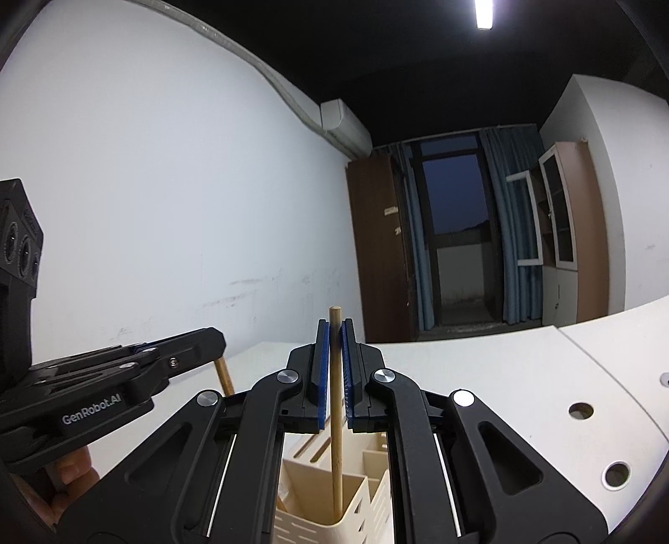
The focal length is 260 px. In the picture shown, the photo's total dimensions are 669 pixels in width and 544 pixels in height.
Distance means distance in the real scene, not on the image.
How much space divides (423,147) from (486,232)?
132.5 centimetres

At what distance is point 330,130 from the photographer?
1.910 metres

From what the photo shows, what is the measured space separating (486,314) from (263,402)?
131.14 inches

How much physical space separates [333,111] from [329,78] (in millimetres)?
355

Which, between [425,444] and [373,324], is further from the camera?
[373,324]

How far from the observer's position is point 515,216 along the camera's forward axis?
2.243 meters

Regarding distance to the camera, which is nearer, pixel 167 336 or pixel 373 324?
pixel 167 336

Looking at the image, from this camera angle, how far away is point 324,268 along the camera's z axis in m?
1.727

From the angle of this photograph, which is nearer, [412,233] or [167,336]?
[167,336]

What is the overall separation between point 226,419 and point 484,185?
3.277 meters

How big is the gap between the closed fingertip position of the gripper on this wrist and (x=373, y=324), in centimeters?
220.0

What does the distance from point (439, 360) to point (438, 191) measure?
2.749 m

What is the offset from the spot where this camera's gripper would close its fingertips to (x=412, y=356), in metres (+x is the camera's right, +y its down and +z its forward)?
(0.228, 0.221, 0.547)

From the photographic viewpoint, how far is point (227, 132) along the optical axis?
1.019 m

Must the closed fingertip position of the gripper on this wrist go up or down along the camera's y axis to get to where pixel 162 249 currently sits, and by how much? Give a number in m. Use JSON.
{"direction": "up", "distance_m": 0.093}

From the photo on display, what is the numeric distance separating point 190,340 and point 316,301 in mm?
1484

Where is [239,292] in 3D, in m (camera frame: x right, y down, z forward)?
(-0.391, 0.109, 1.028)

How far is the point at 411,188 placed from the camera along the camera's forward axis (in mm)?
2925

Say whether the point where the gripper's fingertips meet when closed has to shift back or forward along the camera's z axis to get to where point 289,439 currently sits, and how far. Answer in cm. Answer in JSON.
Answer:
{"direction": "forward", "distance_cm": 24.2}

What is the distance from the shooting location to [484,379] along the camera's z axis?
459mm

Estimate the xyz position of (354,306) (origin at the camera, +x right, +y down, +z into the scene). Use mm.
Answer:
(181, 337, 2116)

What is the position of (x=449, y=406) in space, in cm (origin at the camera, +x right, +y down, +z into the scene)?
(3.5, 4.1, 6.2)

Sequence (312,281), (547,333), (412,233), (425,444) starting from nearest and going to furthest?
1. (425,444)
2. (547,333)
3. (312,281)
4. (412,233)

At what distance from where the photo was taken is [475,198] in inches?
105.43

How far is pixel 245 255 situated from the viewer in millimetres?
1088

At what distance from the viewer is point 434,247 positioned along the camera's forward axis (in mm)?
2963

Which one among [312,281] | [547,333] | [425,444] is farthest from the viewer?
[312,281]
